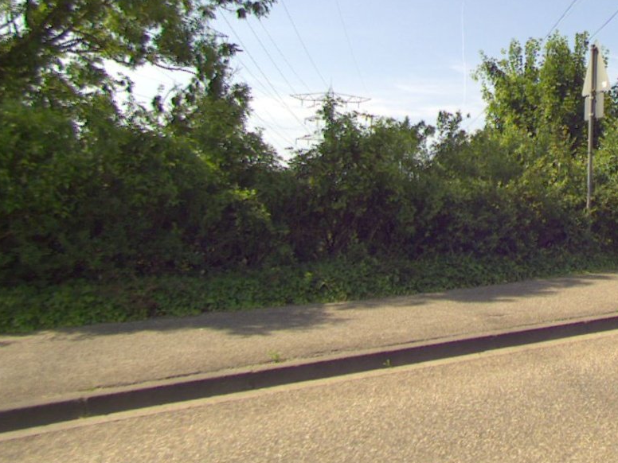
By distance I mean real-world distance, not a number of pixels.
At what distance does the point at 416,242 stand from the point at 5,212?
168 inches

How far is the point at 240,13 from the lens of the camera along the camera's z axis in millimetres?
13132

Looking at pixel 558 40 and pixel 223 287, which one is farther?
pixel 558 40

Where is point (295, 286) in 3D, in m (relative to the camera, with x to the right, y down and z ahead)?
(-0.10, 0.52, 8.16)

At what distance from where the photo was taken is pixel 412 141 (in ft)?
36.1

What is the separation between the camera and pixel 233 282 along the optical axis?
26.3ft

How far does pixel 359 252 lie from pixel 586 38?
53.4 ft

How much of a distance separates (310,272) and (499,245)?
2.48m

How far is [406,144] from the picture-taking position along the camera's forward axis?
9446mm

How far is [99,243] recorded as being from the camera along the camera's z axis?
7.71m

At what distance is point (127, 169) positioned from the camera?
8.11 m

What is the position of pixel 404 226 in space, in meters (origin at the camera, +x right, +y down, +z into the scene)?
(1.17, -0.05, 9.72)

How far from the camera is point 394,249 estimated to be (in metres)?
9.28

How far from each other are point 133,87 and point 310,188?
7.12m

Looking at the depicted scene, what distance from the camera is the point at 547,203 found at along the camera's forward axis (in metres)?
10.2

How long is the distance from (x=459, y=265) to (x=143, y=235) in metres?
3.39

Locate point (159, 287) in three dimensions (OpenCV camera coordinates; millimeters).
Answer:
(-1286, 469, 7615)

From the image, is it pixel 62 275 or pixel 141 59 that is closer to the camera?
pixel 62 275

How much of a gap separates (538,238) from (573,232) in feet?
1.80

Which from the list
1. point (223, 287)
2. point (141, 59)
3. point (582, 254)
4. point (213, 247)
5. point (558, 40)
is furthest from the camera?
point (558, 40)

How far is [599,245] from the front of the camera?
10440mm

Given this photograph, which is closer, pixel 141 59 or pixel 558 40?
pixel 141 59

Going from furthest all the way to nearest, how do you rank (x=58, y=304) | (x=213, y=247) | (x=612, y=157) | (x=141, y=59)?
1. (x=141, y=59)
2. (x=612, y=157)
3. (x=213, y=247)
4. (x=58, y=304)
